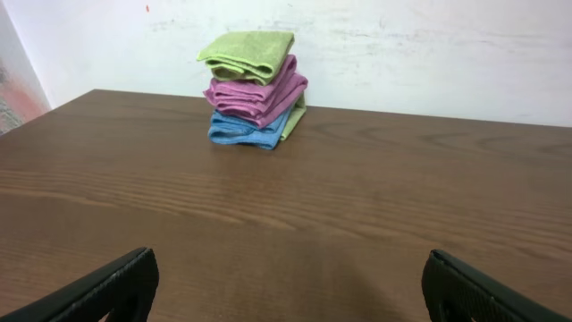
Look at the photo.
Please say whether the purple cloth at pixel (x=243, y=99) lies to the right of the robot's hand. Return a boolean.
False
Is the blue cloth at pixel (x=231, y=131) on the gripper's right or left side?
Left.
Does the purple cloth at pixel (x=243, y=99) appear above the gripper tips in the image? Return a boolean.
True.
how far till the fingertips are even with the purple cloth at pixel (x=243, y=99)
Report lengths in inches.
About 14.2 inches.
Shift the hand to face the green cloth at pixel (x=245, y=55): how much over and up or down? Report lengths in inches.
2.4 inches to the left and 1.0 inches up.
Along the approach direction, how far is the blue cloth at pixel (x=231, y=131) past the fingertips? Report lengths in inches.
About 14.3 inches.
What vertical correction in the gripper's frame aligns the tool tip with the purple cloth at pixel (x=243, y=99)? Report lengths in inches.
1.4 inches down.
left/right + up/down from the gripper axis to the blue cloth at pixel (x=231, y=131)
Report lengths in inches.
3.6 inches to the left and 3.4 inches down.
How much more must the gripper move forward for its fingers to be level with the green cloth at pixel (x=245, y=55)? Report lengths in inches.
About 14.6 inches.
